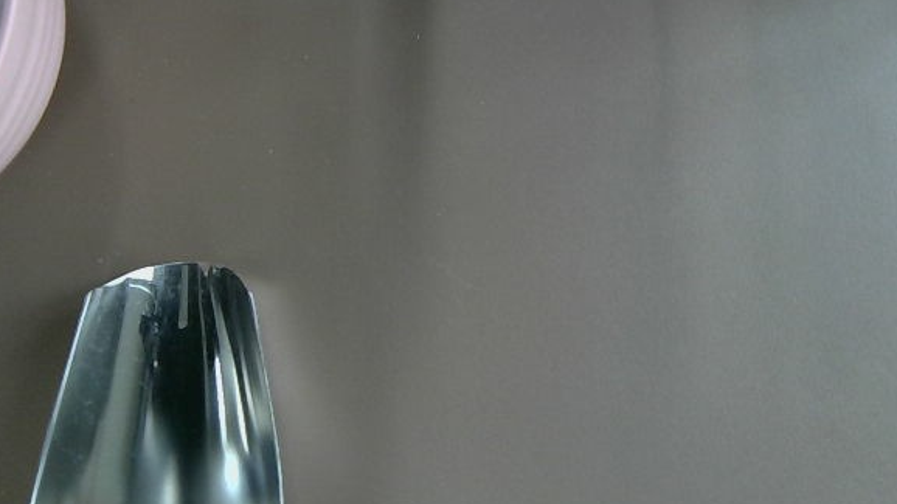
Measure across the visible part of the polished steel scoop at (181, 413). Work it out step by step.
Real span ≈ 8.5 cm
Edge pixels: (53, 413), (270, 413)
Span in the image = 270 - 53 = 217 px
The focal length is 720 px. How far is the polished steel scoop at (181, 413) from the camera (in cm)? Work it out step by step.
Distance = focal length · real span / span in the image = 720 · 8.5 / 217 = 28.2 cm
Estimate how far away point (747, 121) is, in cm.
31.2
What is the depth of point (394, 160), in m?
0.316
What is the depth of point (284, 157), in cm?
31.8
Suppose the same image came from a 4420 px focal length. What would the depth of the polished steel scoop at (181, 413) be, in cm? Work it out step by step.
Distance = focal length · real span / span in the image = 4420 · 8.5 / 217 = 173.1 cm
